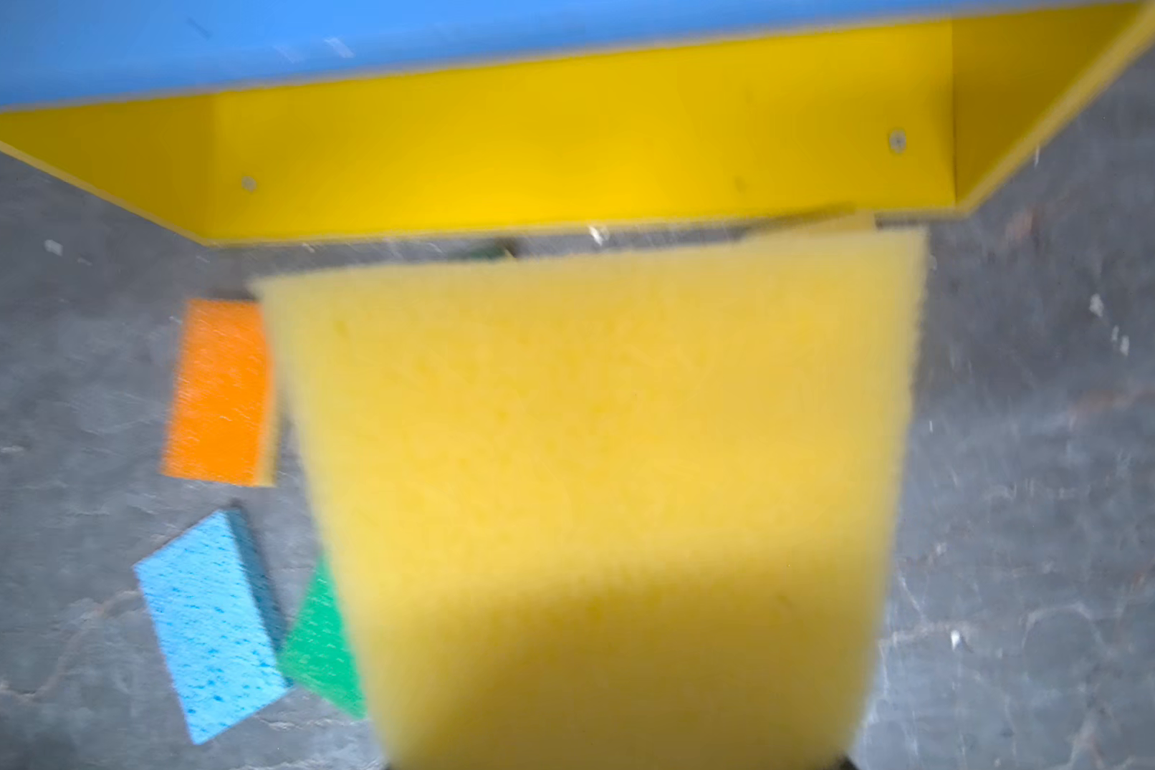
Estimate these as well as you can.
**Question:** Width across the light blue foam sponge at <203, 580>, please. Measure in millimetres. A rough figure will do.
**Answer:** ~83 mm

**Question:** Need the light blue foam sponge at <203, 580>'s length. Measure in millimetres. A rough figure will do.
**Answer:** ~122 mm

